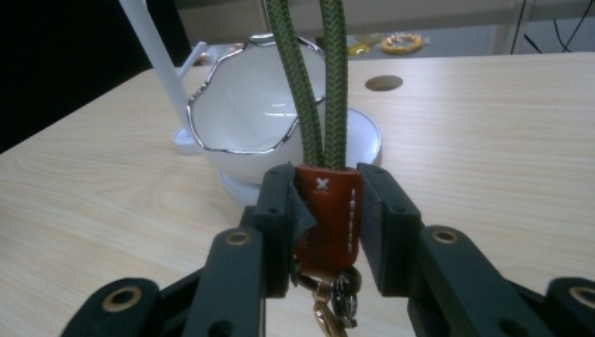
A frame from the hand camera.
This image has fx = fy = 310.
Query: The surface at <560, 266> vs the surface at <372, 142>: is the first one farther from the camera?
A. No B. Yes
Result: A
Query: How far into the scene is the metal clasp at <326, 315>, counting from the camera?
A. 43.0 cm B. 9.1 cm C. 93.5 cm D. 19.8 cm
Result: B
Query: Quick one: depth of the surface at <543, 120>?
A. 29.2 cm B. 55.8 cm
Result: A
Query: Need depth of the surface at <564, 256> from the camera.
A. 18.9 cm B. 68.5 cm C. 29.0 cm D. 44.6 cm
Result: A
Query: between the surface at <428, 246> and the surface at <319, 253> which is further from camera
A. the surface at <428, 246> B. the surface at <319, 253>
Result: B
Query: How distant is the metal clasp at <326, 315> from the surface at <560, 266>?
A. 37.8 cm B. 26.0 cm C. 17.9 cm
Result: C
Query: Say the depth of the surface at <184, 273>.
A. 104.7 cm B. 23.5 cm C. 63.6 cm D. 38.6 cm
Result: B
